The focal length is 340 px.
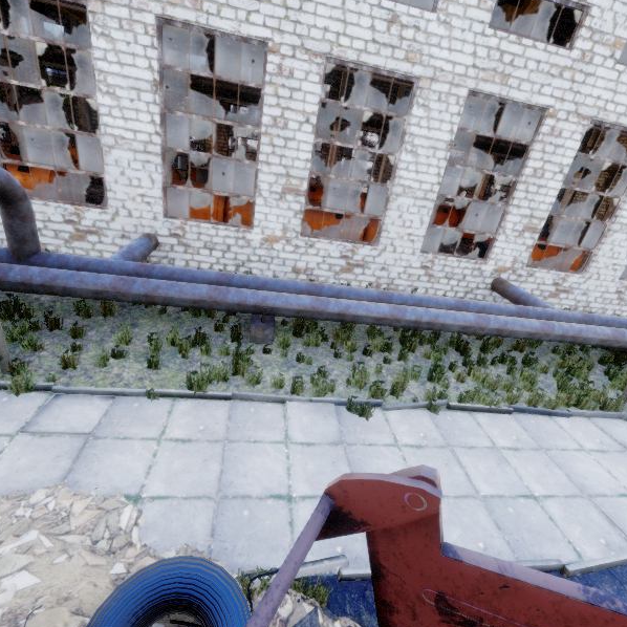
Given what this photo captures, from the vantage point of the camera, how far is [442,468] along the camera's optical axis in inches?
221

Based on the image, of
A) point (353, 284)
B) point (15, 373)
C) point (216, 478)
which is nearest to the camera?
point (216, 478)

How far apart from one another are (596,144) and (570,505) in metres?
35.9

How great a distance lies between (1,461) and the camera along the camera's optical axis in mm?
4447

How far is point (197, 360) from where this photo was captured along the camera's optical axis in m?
7.29

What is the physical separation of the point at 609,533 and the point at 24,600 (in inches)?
288

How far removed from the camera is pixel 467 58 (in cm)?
1009

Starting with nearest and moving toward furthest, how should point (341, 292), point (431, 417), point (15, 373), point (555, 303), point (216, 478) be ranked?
point (216, 478), point (15, 373), point (431, 417), point (341, 292), point (555, 303)

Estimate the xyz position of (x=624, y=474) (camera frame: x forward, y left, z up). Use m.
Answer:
(6.18, -5.80, -3.01)

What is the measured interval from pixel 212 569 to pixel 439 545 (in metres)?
2.50

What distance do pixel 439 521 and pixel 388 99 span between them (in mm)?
30910

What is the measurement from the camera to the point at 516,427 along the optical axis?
22.8 feet

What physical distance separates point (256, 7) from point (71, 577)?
12107 millimetres

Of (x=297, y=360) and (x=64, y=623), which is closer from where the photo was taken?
(x=64, y=623)

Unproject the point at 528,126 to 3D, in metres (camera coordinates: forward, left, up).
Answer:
(28.45, -17.99, 15.57)

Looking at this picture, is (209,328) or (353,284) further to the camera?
(353,284)

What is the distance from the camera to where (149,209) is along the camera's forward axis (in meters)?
10.8

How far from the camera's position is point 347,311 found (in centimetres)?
821

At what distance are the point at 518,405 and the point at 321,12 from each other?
1128 cm

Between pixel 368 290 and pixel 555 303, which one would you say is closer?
pixel 368 290

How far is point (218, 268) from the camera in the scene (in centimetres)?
1129

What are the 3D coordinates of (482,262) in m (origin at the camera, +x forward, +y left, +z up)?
(13.02, -6.54, 1.94)

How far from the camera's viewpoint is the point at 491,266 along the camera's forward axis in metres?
13.1
